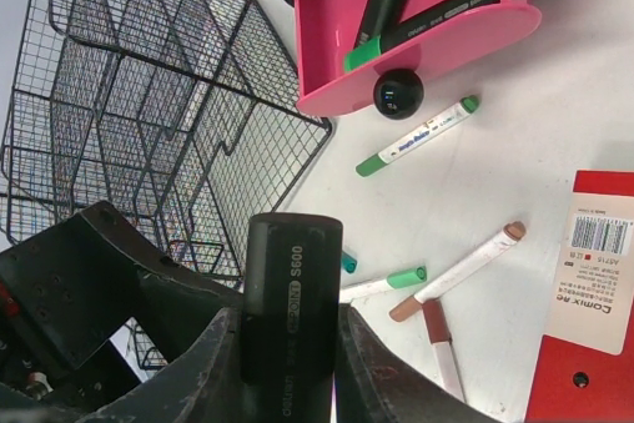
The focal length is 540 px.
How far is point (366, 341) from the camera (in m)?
0.111
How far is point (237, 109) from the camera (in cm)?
68.0
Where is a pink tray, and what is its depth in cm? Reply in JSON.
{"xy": [322, 20], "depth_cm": 39.8}
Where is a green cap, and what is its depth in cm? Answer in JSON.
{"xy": [406, 278], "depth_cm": 40.5}
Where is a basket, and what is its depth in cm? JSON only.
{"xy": [156, 126], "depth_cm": 80.1}
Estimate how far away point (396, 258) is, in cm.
42.8
